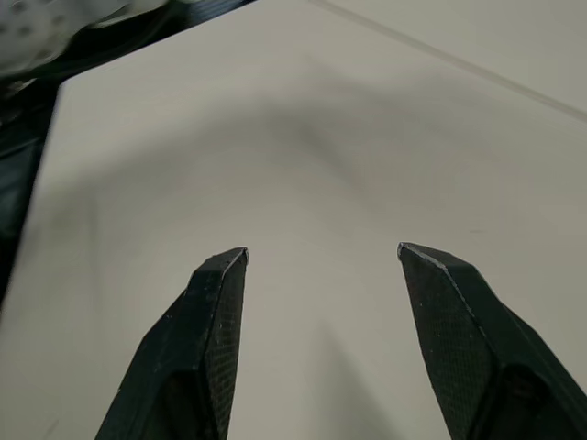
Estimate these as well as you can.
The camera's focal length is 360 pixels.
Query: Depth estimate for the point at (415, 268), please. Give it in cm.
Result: 9.2 cm
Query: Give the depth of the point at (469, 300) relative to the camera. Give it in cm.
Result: 6.7 cm
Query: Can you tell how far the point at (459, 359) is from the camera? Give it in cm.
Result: 6.9 cm
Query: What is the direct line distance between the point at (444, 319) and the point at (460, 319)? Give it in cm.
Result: 0.7 cm
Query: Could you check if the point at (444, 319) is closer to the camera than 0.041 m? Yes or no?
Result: No
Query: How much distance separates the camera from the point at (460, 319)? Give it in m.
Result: 0.068 m
